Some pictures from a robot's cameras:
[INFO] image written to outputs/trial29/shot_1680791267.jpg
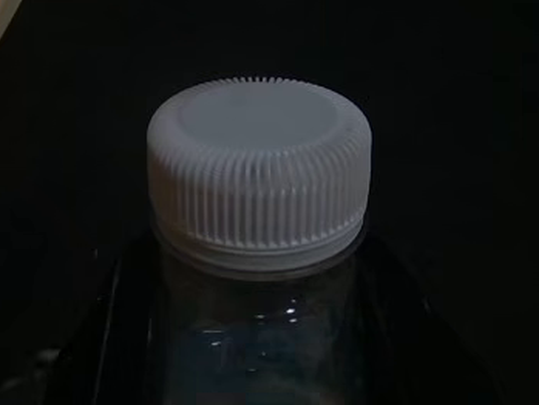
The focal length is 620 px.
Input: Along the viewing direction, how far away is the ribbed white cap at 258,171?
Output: 67 millimetres
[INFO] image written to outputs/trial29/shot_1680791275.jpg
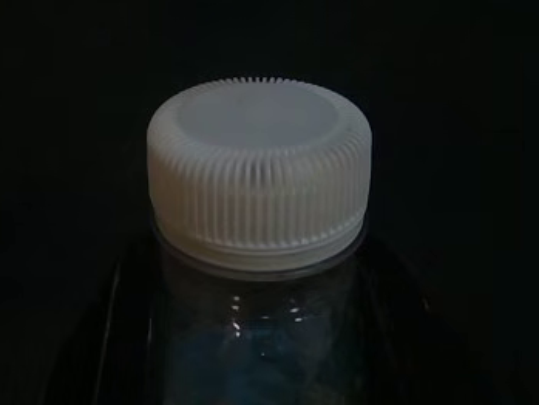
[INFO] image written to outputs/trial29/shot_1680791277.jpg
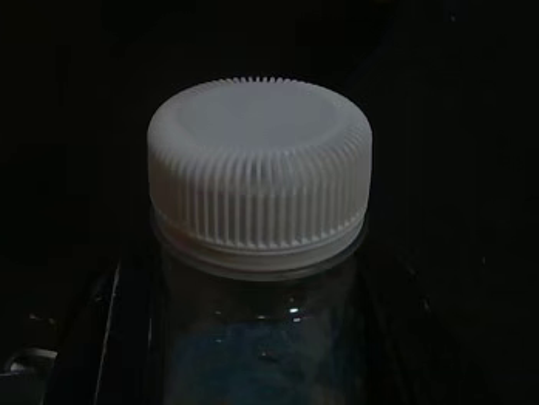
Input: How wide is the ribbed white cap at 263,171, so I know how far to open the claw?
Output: 27 millimetres
